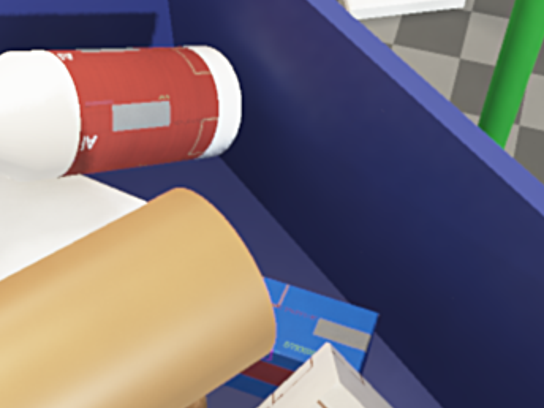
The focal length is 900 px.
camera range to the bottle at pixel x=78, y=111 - 0.423 metres
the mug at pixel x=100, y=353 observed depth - 0.295 metres
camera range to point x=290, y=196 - 0.556 metres
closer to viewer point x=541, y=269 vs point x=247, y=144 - Point x=541, y=269
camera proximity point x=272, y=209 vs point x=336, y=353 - Point x=336, y=353
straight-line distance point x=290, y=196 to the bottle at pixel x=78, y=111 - 0.172 metres
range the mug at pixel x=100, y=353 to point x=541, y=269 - 0.181 metres
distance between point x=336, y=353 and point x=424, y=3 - 0.374 metres
